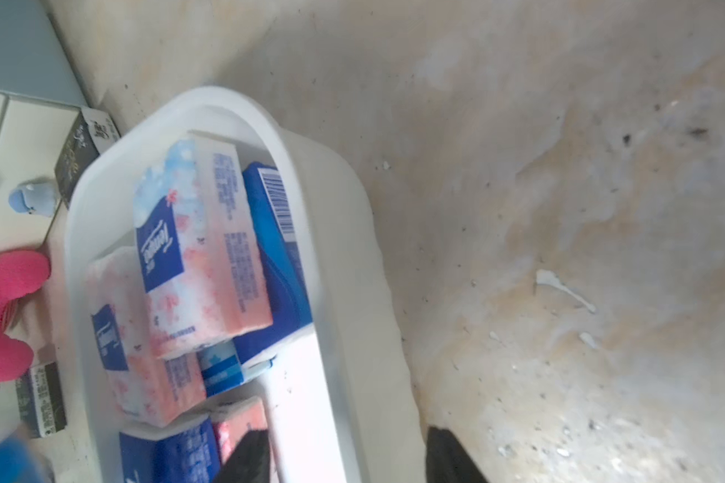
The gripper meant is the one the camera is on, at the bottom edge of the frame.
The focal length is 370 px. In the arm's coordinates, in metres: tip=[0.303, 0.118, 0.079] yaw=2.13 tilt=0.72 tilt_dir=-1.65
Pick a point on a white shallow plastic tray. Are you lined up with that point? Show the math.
White shallow plastic tray: pixel (336, 391)
Spot straight below the gripper: (348, 440)
Offset right in the image ≈ -0.003 m
Offset up in the image ≈ 0.012 m
Image right, in the arm's axes = (cos(yaw), sin(yaw)) = (cos(2.13), sin(2.13)) = (-0.531, 0.848)
Image up, in the arm's axes = (-sin(yaw), cos(yaw)) = (-0.848, -0.531)
Move = offset right × image right + offset up × image up = -0.003 × (-0.531, 0.848) + 0.012 × (-0.848, -0.531) = (-0.009, -0.009) m
New position = tip + move = (0.303, 0.118) + (-0.009, -0.009) = (0.294, 0.109) m
Length of the move = √((-0.009)² + (-0.009)²) = 0.013 m
Lined up (within 0.02 m)? 0.013 < 0.02, so yes
